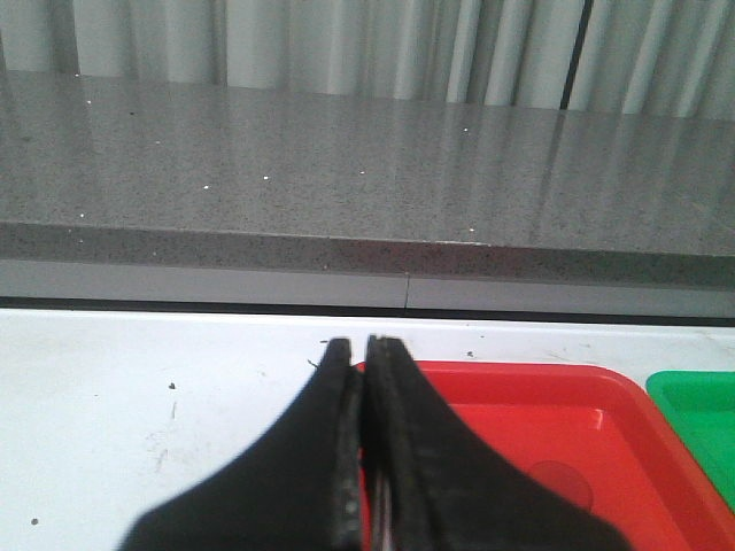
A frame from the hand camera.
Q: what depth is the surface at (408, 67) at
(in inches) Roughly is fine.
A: Estimated at 44 inches.
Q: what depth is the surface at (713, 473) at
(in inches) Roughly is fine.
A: Estimated at 16 inches.
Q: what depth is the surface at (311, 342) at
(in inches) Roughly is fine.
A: Estimated at 22 inches.
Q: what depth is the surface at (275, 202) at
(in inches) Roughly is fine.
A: Estimated at 25 inches.
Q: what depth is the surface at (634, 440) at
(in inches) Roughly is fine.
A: Estimated at 18 inches.
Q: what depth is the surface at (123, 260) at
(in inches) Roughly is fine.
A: Estimated at 22 inches.
